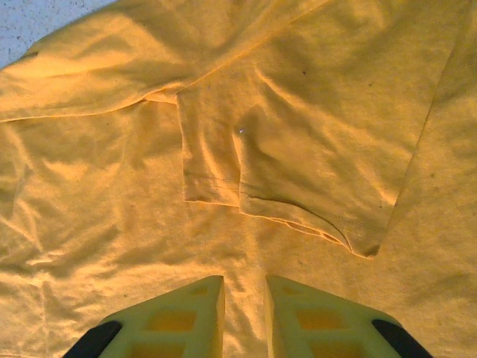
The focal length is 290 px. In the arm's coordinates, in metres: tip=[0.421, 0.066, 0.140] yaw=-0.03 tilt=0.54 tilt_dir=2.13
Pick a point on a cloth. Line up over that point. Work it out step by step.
Cloth: pixel (317, 118)
Going straight down, the gripper lands at: (296, 227)
Gap right in the picture: about 0.015 m
Gap up in the picture: about 0.075 m
Picture right, in the arm's axes = (cos(yaw), sin(yaw)) = (cos(-0.03), sin(-0.03)) = (1.000, -0.030)
Picture up, in the arm's axes = (-sin(yaw), cos(yaw)) = (0.030, 1.000)
Move = gap right * picture right + gap up * picture up = 0.015 * (1.000, -0.030) + 0.075 * (0.030, 1.000) = (0.017, 0.075) m
Target = tip + move = (0.421, 0.066) + (0.017, 0.075) = (0.438, 0.141) m
Distance to move = sqrt(0.017^2 + 0.075^2) = 0.077 m
Already lined up (within 0.02 m)? 0.077 >= 0.02, so no
